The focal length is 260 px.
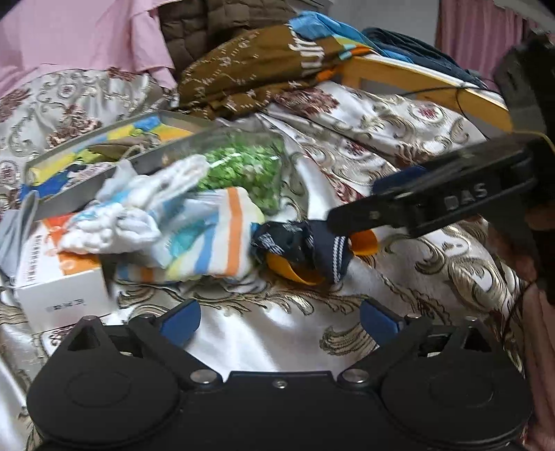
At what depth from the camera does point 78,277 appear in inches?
5.46

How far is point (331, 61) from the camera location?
50.3 centimetres

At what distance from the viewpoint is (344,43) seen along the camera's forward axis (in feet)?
1.629

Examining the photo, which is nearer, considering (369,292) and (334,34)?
(369,292)

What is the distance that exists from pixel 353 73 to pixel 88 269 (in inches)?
25.73

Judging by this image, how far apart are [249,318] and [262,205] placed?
0.536ft

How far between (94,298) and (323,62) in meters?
0.618

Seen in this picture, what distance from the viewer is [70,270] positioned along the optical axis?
0.138 m

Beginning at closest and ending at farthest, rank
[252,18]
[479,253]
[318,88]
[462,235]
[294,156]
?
[479,253] → [462,235] → [294,156] → [318,88] → [252,18]

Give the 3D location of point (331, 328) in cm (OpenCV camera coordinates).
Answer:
(3.6, 6.5, 17.8)

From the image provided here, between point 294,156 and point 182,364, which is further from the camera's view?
point 294,156

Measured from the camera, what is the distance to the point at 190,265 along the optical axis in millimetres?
182

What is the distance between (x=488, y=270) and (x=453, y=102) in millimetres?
414

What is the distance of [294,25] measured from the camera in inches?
20.75

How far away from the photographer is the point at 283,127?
46.0cm

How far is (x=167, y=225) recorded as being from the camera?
187 millimetres

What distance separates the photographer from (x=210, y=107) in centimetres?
53.5

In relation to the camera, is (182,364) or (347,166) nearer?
(182,364)

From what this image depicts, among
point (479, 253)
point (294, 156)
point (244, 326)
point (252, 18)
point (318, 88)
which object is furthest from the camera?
point (252, 18)

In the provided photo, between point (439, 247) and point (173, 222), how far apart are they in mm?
260

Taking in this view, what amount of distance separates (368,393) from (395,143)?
41.2cm

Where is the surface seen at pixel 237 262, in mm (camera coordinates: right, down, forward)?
(-34, 17, 196)

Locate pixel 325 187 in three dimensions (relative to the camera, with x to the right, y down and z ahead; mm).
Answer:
(53, -61, 298)
